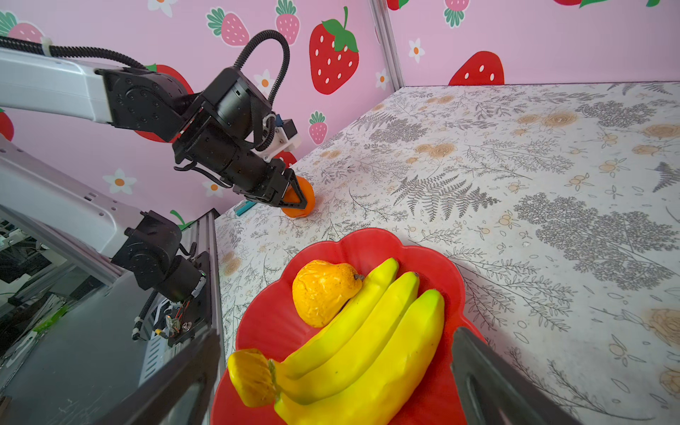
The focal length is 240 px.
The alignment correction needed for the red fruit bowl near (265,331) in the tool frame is 3.4 inches to the left and 6.2 inches down.
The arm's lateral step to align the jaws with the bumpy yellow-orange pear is 0.7 inches to the left.
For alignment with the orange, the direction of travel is left.
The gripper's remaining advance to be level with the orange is 13.7 inches.
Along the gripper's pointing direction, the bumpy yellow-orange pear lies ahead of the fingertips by 4.9 inches.
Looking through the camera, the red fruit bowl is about 11.0 inches away.
